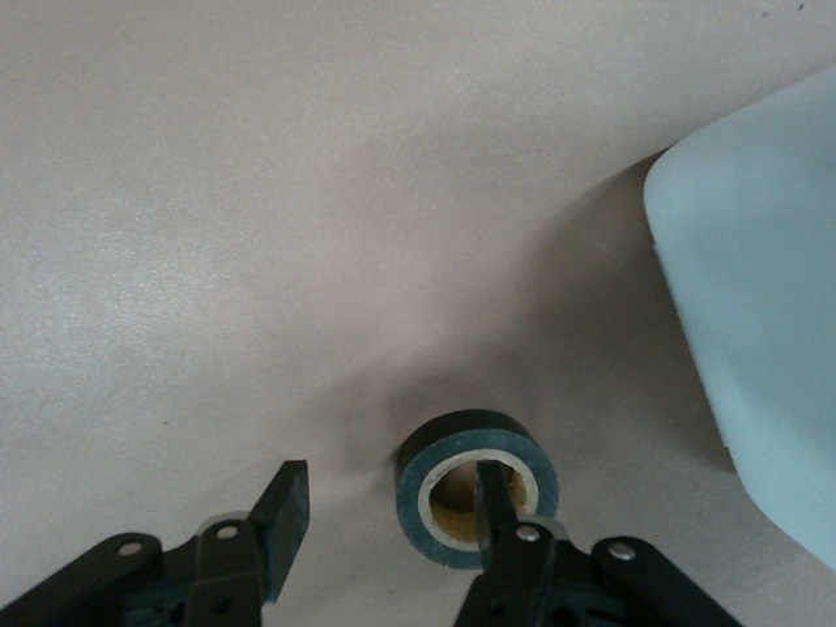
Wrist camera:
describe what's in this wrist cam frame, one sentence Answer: Two black gripper fingers are over a pale surface, with one at the hole of a dark roll of tape, and a smooth pale blue-green object with rounded corners sits at the right edge.
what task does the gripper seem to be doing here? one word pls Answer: Grasping
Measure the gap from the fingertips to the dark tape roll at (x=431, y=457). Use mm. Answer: 23
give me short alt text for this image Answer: Black gripper at a roll of tape
